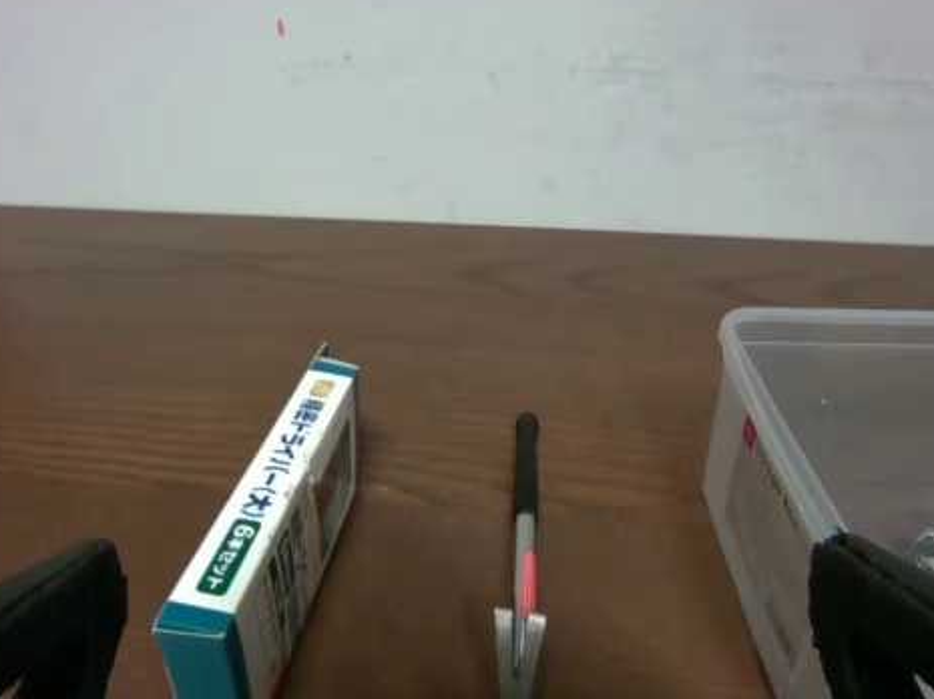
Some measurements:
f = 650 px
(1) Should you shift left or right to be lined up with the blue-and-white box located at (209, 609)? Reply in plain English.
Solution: To reach the blue-and-white box located at (209, 609), the hand has to go left.
